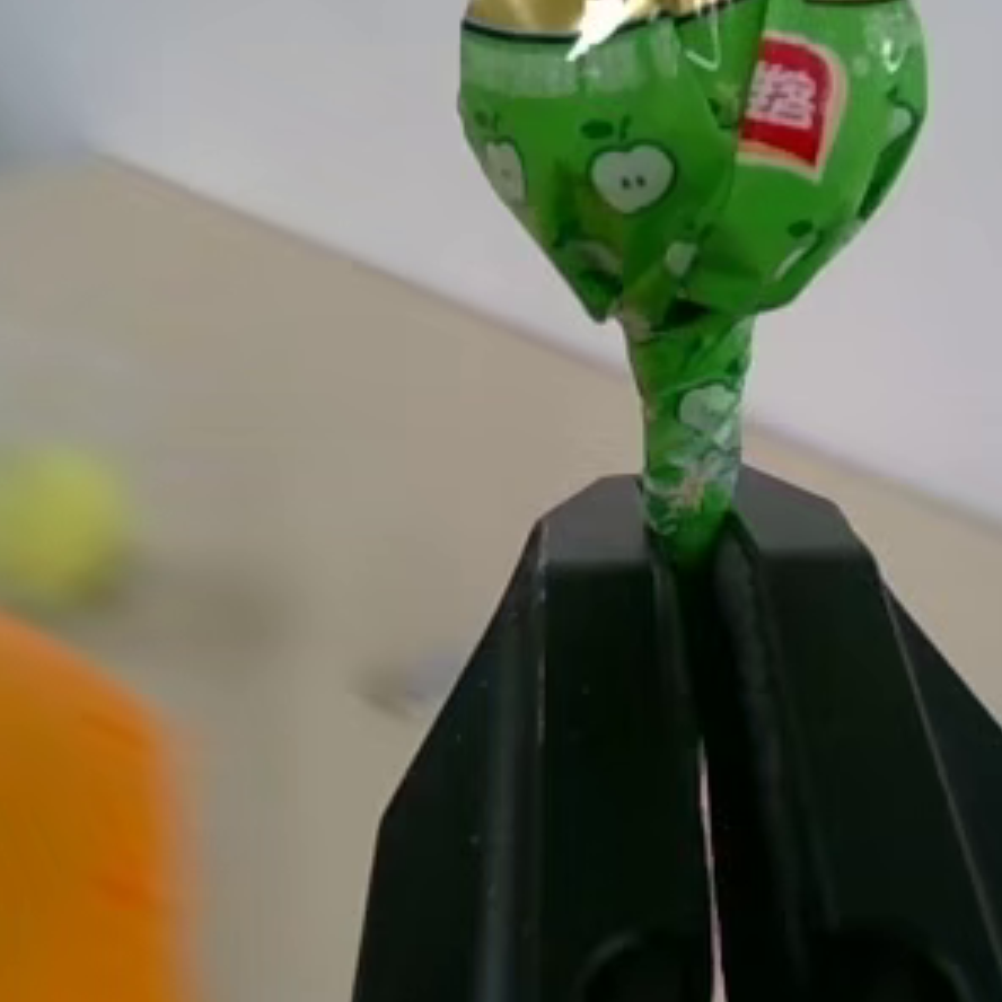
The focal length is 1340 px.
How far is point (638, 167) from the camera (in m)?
0.078
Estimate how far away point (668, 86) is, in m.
0.077
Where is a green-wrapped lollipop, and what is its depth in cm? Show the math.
Position in the image: (692, 120)
Edge pixels: (461, 55), (837, 250)
Size in pixels = sqrt((837 - 461)**2 + (250 - 55)**2) = 424 px
Real size ~ 2.6 cm
Depth = focal length * real size / size in pixels = 1340 * 2.6 / 424 = 8.2 cm
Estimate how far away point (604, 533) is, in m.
0.083
